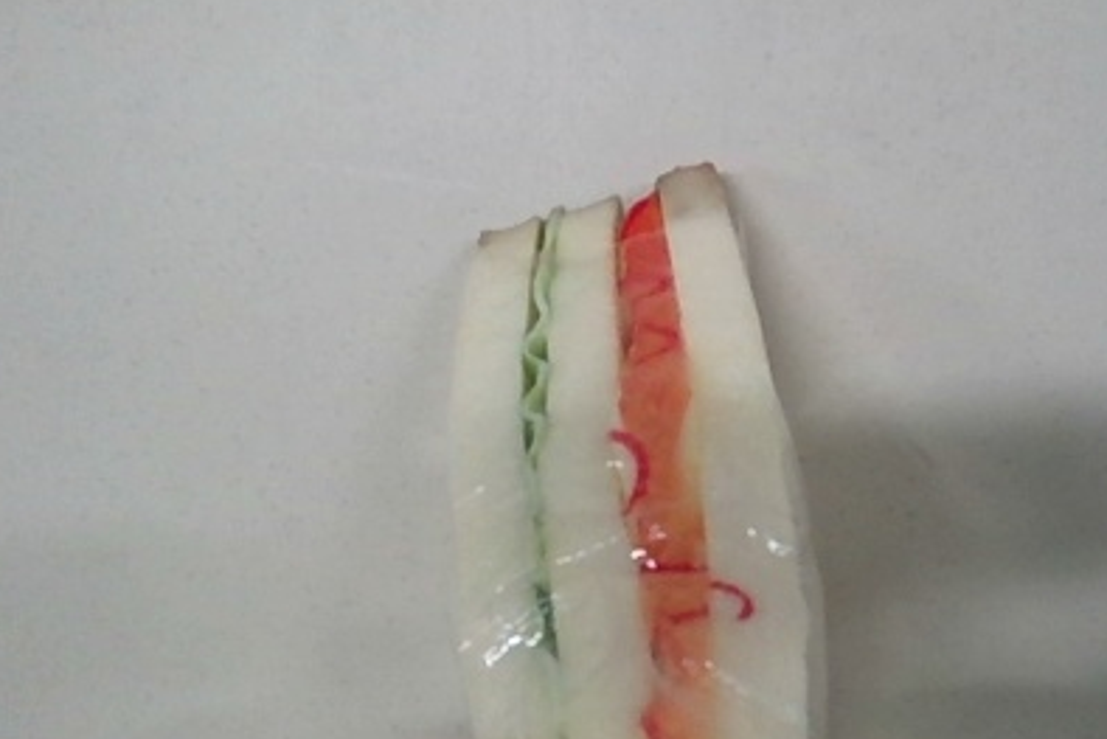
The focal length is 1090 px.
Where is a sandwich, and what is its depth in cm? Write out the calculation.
Pixel: (636, 658)
Edge pixels: (460, 652), (822, 631)
Span in pixels = √((822 - 460)² + (652 - 631)²) = 363 px
Real span ≈ 4.9 cm
Distance = focal length · real span / span in pixels = 1090 · 4.9 / 363 = 14.7 cm
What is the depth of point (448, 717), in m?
0.220
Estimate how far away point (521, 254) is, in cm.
18.6
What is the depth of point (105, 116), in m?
0.206
